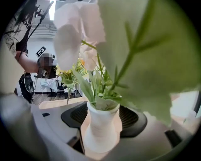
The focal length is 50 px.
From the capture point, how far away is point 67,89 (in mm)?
1363

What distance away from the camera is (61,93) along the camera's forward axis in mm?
1686

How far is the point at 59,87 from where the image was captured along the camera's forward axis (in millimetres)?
1542
